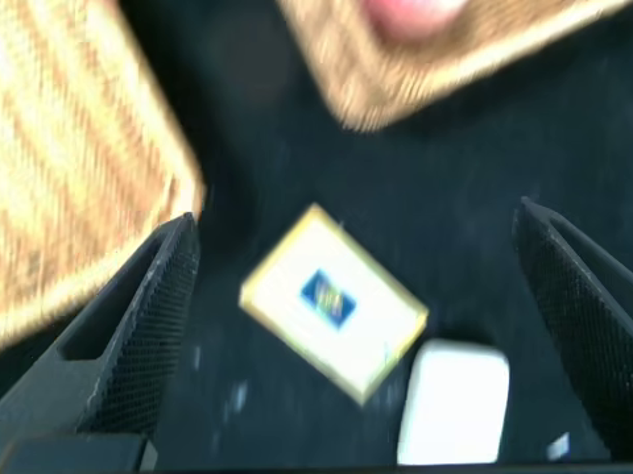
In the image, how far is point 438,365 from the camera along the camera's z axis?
259 millimetres

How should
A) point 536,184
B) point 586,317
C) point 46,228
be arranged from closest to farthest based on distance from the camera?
point 586,317 → point 46,228 → point 536,184

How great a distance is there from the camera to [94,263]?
224 millimetres

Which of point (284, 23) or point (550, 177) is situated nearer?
point (284, 23)

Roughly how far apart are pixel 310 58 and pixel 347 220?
0.323 feet

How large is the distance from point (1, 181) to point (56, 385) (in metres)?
0.188

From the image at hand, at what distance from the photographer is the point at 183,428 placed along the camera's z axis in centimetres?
24.3

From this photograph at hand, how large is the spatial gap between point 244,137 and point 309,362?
140mm

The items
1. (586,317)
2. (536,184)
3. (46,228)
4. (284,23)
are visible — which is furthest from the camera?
(536,184)

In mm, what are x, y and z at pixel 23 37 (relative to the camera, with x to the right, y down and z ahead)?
(-145, -99, 209)

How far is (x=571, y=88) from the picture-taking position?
29.5 centimetres

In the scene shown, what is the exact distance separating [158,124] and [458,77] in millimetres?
135

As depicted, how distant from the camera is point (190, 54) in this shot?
0.775 feet

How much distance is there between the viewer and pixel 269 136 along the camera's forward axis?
24.8 cm

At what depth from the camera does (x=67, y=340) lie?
0.254 ft

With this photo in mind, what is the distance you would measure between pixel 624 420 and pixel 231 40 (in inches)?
9.57

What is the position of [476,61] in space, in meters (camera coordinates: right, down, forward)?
(0.075, -0.083, 0.198)

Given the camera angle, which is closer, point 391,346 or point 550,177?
point 391,346

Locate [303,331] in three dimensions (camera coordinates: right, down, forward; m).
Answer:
(-0.007, 0.053, 0.239)

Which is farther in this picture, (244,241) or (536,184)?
(536,184)

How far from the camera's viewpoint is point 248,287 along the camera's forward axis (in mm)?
231

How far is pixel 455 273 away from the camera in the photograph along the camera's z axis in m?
0.280

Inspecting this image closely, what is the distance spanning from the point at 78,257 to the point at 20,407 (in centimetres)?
17.5
